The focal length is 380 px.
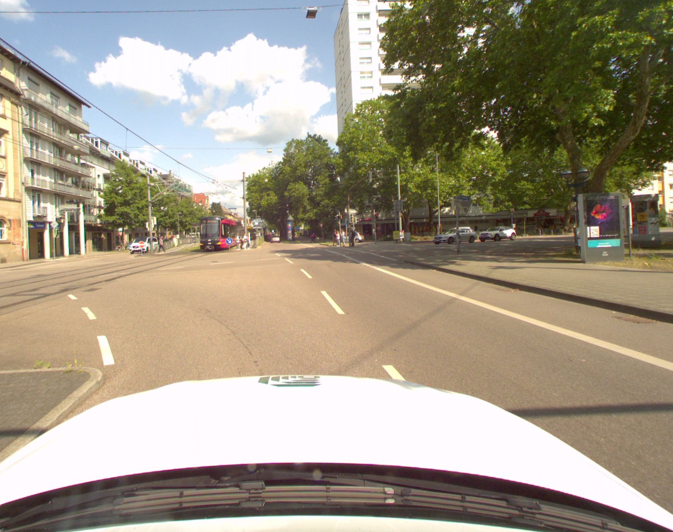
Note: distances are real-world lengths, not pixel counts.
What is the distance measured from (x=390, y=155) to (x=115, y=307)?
43929 millimetres

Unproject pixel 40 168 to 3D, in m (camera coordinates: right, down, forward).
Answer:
(-30.21, -9.69, 33.98)

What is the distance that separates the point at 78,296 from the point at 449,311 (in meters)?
9.34

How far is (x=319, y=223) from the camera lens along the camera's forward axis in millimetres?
70471

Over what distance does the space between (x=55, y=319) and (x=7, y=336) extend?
3.84 feet

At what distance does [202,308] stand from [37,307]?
4150 mm

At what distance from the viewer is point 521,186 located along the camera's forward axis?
58003mm

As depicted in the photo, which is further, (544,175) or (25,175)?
(544,175)

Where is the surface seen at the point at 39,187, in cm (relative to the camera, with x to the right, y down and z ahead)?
(-3007, -769, 3390)

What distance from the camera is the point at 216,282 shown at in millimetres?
12257

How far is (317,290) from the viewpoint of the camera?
1078 cm

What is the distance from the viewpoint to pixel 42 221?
114ft

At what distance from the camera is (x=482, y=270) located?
560 inches

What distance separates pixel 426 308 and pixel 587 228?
9.25 metres

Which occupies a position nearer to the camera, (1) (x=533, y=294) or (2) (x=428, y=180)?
(1) (x=533, y=294)

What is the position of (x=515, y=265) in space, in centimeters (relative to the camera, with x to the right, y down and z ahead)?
(639, -9, 1507)

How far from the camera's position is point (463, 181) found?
56347 millimetres

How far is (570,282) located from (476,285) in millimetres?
2165

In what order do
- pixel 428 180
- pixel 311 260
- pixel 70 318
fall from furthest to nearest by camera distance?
pixel 428 180, pixel 311 260, pixel 70 318

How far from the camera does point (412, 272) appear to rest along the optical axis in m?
15.1

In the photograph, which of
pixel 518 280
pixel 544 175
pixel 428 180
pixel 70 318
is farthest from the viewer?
pixel 544 175

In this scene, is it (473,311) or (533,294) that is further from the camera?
(533,294)

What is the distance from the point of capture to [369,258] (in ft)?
71.8
